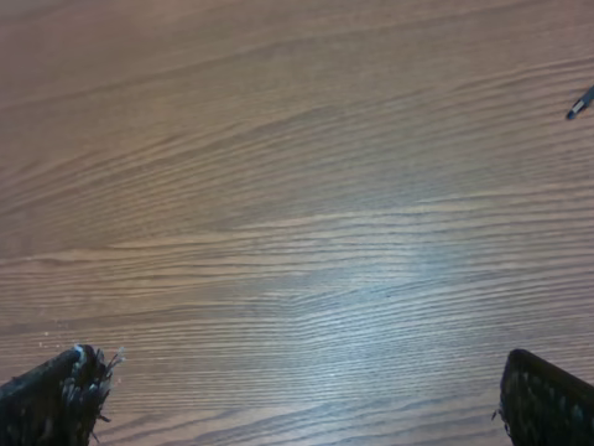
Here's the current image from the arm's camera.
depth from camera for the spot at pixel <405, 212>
14.3 in

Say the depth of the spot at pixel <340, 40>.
17.5 in

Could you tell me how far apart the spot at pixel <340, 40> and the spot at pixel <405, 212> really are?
8.5 in

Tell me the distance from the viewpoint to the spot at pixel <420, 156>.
14.8 in

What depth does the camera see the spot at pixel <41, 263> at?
17.1 in

